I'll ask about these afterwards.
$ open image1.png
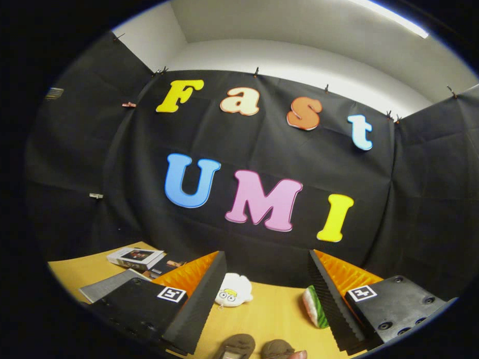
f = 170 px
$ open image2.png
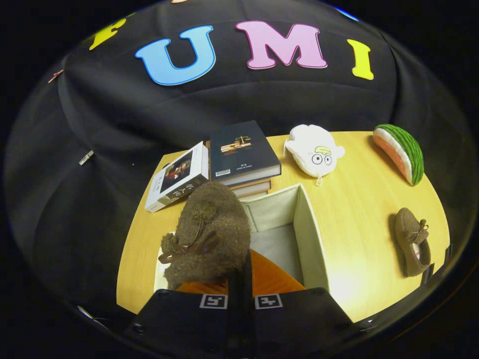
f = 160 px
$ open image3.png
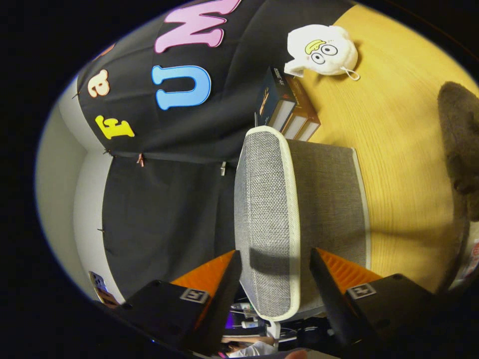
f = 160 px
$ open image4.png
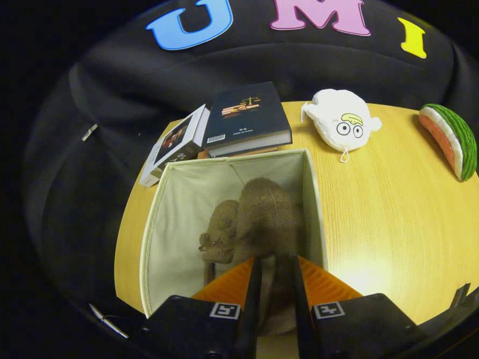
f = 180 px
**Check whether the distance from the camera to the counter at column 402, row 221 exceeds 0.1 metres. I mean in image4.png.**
Yes

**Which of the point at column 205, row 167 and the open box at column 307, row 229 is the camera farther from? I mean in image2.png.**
point at column 205, row 167

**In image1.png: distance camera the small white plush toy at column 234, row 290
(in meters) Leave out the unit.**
0.485

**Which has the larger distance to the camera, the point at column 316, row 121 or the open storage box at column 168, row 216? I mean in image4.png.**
point at column 316, row 121

